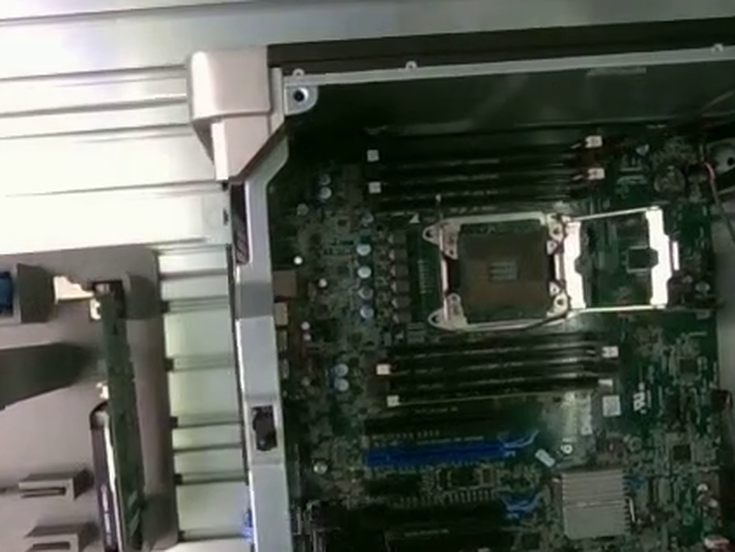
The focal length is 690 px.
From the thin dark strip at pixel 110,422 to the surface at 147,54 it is 252 millimetres.
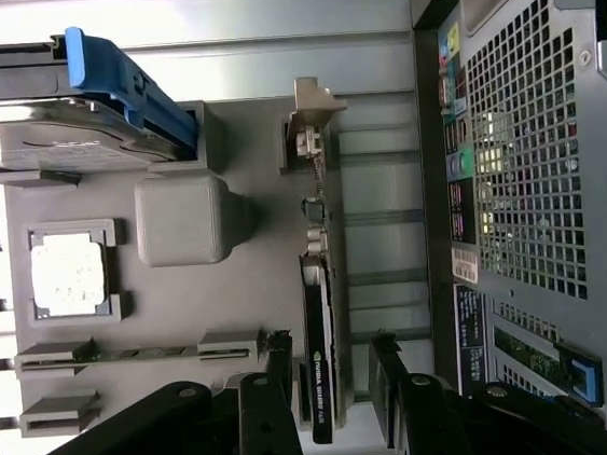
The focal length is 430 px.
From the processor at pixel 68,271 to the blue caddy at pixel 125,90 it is 170 millimetres.
